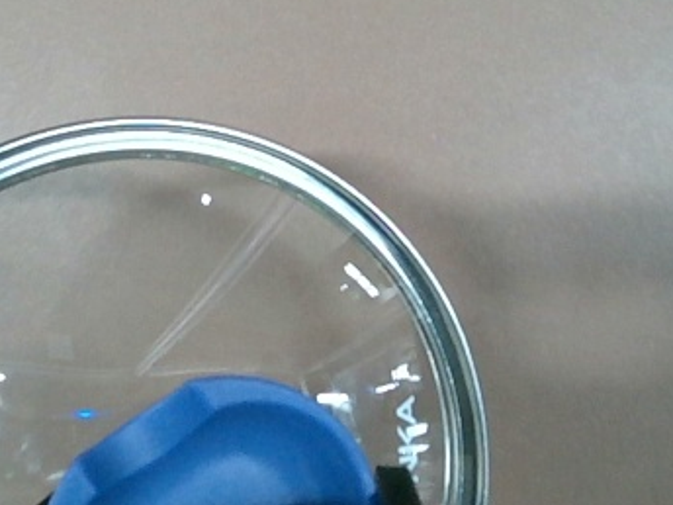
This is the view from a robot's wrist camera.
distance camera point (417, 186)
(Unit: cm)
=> Around 25.7 centimeters.
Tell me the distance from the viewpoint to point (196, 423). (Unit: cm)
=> It's roughly 12.3 centimeters from the lens.
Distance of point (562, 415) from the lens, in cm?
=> Roughly 26.5 centimeters.
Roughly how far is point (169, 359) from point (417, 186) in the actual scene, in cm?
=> approx 10.2 centimeters
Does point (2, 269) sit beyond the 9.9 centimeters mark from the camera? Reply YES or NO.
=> YES.
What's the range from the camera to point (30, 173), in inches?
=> Roughly 7.0 inches.
